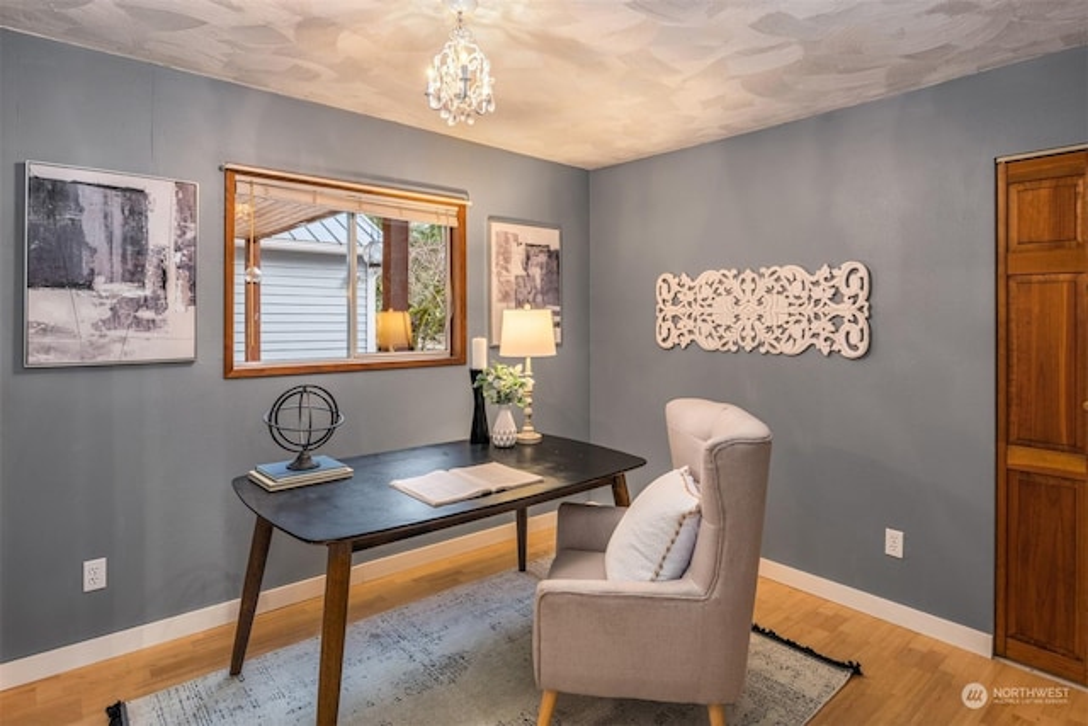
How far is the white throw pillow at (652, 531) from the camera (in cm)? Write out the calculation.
Edges: (671, 470), (671, 580)
Real size ~ 33.0 cm
Size in pixels = 580 - 470 = 110 px
Focal length ~ 590 px
Distance from the camera = focal length * real size / size in pixels = 590 * 33.0 / 110 = 177.0 cm
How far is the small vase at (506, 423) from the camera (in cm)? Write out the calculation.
Edges: (504, 404), (504, 448)
Real size ~ 20.6 cm
Size in pixels = 448 - 404 = 44 px
Distance from the camera = focal length * real size / size in pixels = 590 * 20.6 / 44 = 276.2 cm
